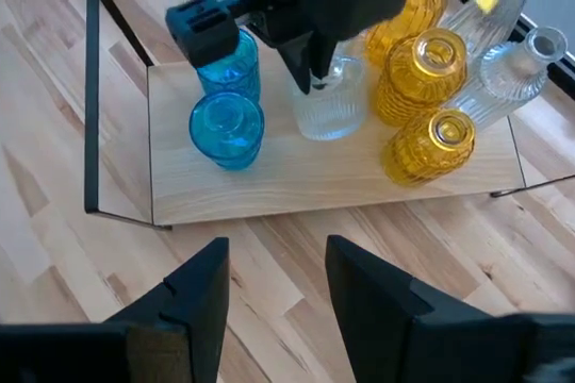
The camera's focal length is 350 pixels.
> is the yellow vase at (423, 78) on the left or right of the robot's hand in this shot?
Right.
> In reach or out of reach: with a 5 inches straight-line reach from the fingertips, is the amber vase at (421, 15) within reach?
No.
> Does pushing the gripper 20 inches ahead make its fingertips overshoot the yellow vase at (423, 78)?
Yes.
